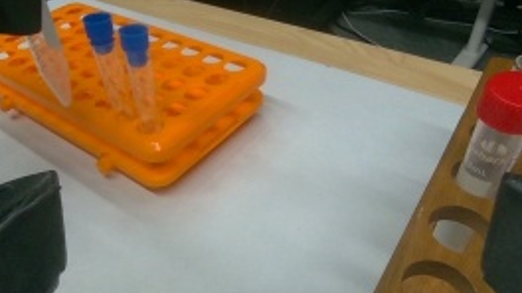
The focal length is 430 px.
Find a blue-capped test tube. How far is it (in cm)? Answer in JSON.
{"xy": [135, 30], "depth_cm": 23.1}
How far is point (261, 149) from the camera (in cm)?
32.4
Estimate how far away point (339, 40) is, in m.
0.483
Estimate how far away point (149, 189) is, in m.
0.301
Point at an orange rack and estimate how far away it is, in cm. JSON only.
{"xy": [206, 78], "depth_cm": 31.5}
